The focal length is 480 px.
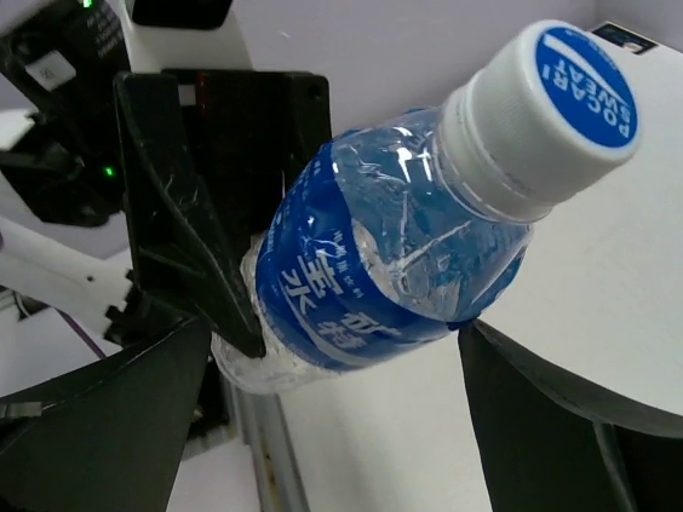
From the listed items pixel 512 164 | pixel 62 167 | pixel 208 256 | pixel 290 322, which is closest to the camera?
pixel 512 164

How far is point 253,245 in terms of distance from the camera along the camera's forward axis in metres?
0.258

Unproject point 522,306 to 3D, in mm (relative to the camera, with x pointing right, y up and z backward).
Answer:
(195, -55, -503)

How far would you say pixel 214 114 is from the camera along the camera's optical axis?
22.5cm

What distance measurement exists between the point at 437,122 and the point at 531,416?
6.4 centimetres

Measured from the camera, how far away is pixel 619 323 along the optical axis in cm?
45.5

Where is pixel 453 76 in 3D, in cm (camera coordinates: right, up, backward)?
(18.9, 30.1, -80.3)

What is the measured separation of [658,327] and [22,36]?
1.732 ft

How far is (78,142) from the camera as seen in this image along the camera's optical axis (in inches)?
11.39

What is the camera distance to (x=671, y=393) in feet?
1.308

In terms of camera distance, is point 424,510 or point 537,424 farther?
point 424,510

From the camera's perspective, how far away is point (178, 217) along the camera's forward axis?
0.632 ft

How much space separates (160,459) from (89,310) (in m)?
0.417

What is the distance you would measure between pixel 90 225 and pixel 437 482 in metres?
0.357

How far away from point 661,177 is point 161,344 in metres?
0.615

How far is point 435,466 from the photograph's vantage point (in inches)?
16.89

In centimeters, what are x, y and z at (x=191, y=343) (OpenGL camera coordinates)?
(-4.3, -2.5, -13.7)

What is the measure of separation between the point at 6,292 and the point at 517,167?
1031 millimetres

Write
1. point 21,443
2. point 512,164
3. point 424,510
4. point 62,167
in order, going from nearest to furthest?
point 21,443, point 512,164, point 62,167, point 424,510

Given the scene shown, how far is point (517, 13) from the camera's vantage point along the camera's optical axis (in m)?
0.766

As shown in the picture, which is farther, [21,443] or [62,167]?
[62,167]

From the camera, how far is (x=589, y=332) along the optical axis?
460 millimetres
